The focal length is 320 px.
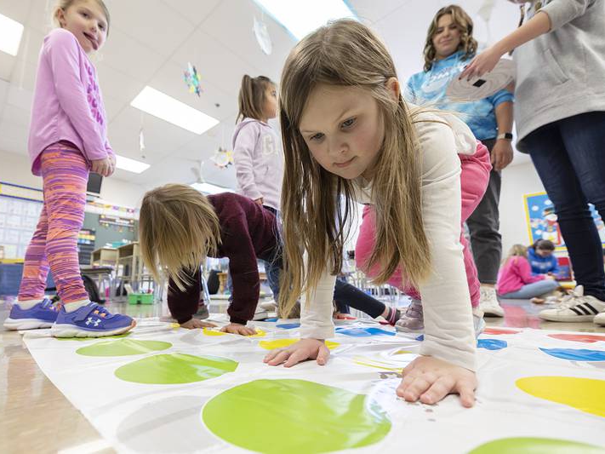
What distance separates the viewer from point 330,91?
458 mm

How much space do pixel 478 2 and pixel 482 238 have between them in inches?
74.7

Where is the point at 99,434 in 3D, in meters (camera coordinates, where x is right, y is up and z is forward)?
(-0.16, -0.17, 0.25)

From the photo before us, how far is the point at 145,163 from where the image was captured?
4.53 m

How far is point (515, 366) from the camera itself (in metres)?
0.46

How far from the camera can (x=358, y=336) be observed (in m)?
0.75

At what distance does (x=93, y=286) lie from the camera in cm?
228

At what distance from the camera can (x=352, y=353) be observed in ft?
1.82

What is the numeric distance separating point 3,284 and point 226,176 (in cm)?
307

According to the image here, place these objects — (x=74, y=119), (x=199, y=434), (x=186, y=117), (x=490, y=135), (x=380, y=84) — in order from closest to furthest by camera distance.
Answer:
(x=199, y=434), (x=380, y=84), (x=74, y=119), (x=490, y=135), (x=186, y=117)

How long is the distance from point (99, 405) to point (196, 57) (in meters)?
2.81

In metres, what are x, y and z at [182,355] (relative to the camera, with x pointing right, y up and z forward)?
(-0.21, -0.22, 0.54)

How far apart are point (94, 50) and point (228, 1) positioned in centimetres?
139

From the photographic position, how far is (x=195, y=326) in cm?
93

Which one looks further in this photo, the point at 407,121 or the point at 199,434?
the point at 407,121

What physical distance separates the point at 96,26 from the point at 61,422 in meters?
1.16

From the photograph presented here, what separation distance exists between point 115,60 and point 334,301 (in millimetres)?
2634

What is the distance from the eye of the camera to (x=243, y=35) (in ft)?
7.79

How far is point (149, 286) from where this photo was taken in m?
3.45

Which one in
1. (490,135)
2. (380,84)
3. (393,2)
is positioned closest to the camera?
(380,84)

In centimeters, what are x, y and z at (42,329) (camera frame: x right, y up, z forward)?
(-80, -31, 94)

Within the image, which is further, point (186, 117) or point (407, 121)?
point (186, 117)

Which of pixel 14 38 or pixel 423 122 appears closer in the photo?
pixel 423 122
